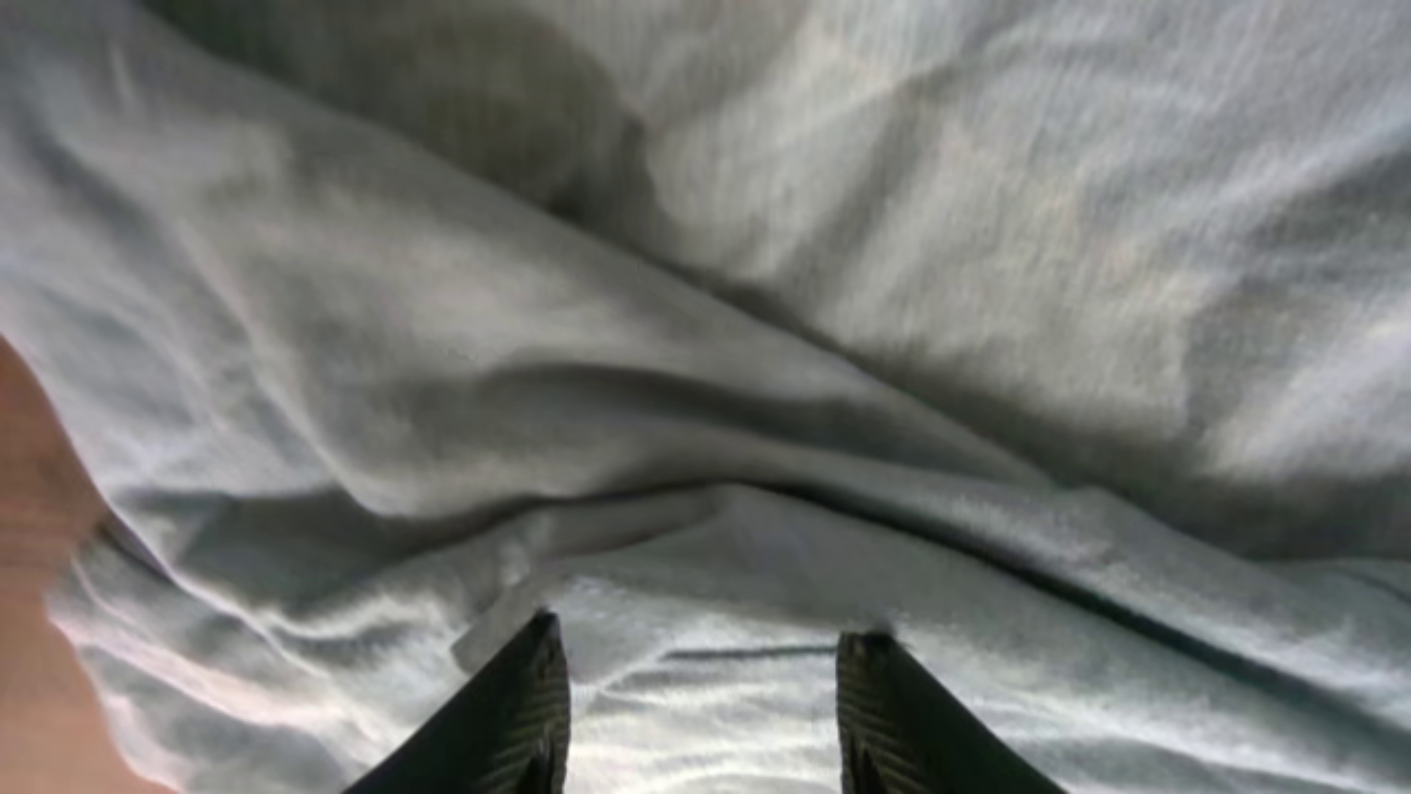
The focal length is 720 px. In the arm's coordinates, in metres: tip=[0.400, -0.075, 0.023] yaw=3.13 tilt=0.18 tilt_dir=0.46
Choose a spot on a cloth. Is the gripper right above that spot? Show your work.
Cloth: pixel (737, 327)
Where the gripper would land: (709, 608)
Error right in the image ≈ 0.001 m
Error up in the image ≈ 0.038 m
Image right, in the arm's axes = (cos(yaw), sin(yaw)) = (cos(3.13), sin(3.13)) = (-1.000, 0.012)
Image up, in the arm's axes = (-sin(yaw), cos(yaw)) = (-0.012, -1.000)
Move = error right × image right + error up × image up = 0.001 × (-1.000, 0.012) + 0.038 × (-0.012, -1.000) = (-0.001, -0.038) m
New position = tip + move = (0.400, -0.075) + (-0.001, -0.038) = (0.399, -0.113) m
Length of the move = √((-0.001)² + (-0.038)²) = 0.038 m
Lined up (within 0.02 m)? 0.038 ≥ 0.02, so no
